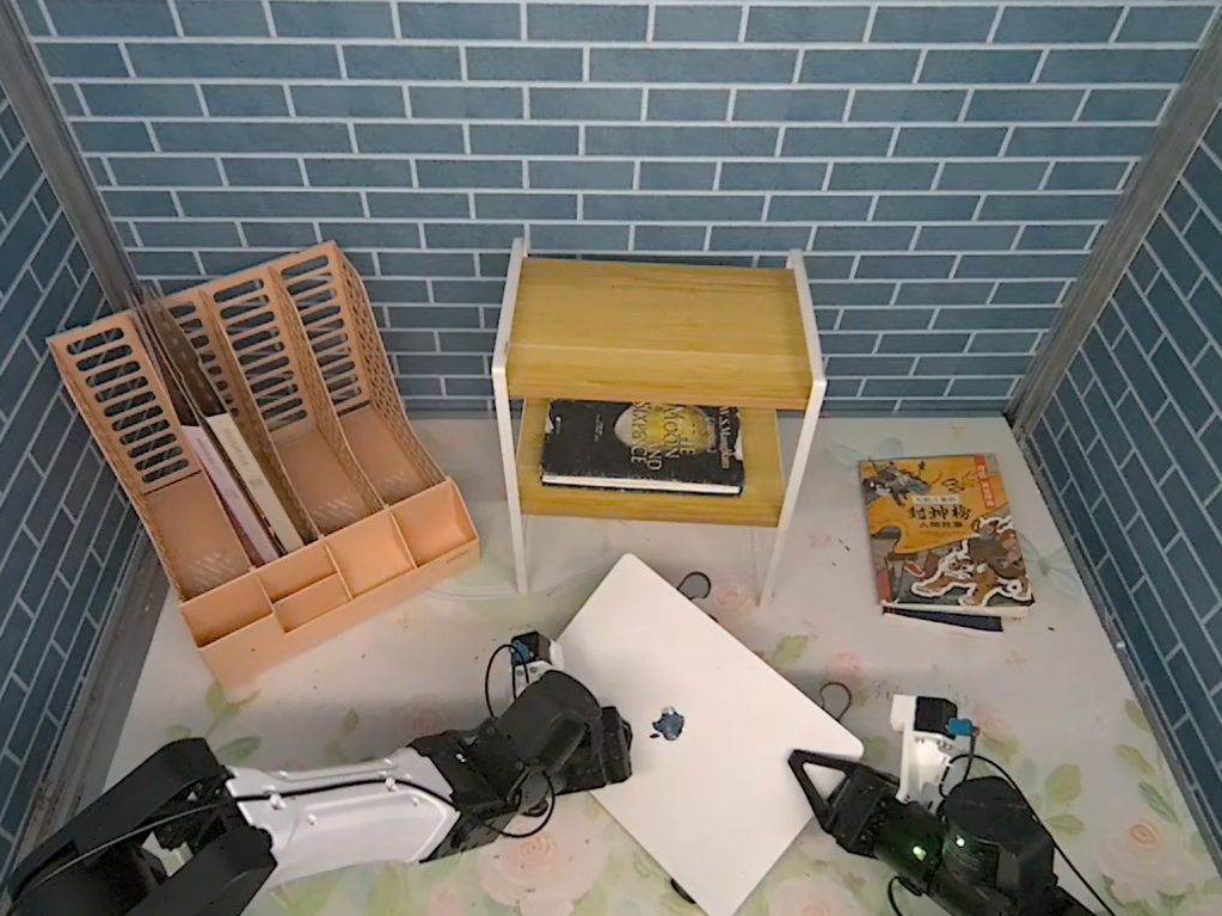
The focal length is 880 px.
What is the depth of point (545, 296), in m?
0.884
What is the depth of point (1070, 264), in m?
1.082
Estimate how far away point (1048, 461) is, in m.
1.234
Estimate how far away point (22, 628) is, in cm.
90.6
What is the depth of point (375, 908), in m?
0.825
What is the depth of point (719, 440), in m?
0.963
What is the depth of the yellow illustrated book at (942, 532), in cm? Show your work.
Physical span ≈ 17.1 cm
Edges: (871, 539), (1014, 525)
Span in pixels = √((1014 - 871)² + (539 - 525)²) = 144 px
Distance from the camera = focal length × physical span / span in pixels = 880 × 17.1 / 144 = 104.5 cm
